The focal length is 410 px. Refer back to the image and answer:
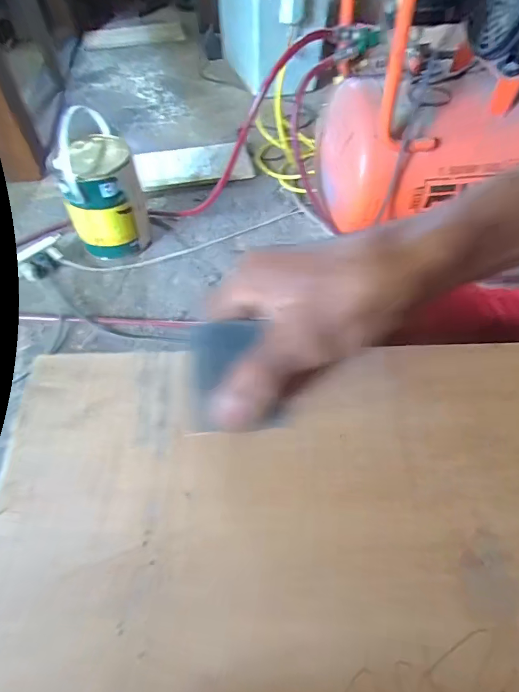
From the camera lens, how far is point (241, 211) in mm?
1046

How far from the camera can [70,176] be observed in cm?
78.1

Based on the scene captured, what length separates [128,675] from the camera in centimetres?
13.6

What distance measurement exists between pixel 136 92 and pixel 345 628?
169.0cm

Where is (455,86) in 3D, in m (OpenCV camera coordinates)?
(0.349, -0.462, 0.730)

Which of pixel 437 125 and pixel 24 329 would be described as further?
pixel 24 329

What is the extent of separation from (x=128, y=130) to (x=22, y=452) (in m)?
1.324

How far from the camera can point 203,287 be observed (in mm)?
913

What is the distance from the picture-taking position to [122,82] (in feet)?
4.786

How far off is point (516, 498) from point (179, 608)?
5.43 inches

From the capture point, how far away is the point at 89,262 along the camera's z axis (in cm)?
94.0

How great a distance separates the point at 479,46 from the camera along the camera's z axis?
2.203 ft

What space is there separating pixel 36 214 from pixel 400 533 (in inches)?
46.73

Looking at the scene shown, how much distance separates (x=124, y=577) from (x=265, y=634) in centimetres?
5.5

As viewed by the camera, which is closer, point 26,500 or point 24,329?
point 26,500

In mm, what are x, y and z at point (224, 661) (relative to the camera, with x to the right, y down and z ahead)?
(-12, 105, 137)

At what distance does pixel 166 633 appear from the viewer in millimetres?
142

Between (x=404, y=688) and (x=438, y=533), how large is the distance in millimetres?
52

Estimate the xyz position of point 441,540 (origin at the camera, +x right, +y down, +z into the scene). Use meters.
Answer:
(0.071, 0.075, 0.159)

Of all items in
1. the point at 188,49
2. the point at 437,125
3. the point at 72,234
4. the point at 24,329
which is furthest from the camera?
the point at 188,49

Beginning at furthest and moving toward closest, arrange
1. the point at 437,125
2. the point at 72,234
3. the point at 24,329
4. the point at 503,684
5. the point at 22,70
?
the point at 22,70, the point at 72,234, the point at 24,329, the point at 437,125, the point at 503,684

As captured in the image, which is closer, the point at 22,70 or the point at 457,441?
the point at 457,441

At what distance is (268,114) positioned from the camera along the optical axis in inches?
49.83
